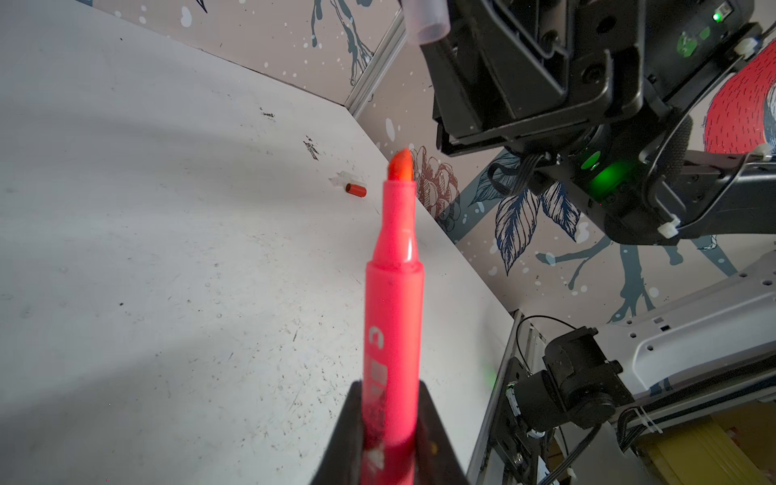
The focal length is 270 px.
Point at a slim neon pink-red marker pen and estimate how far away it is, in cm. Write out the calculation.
Location: (394, 268)
Endpoints: (365, 315), (421, 318)
Size in the image = sqrt((421 - 365)^2 + (318 - 315)^2) = 56 px
Real size ≈ 1.4 cm
Distance = focal length * real size / size in the image = 270 * 1.4 / 56 = 6.8 cm
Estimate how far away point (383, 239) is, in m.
0.065
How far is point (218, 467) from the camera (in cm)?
17.3
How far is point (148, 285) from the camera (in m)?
0.209
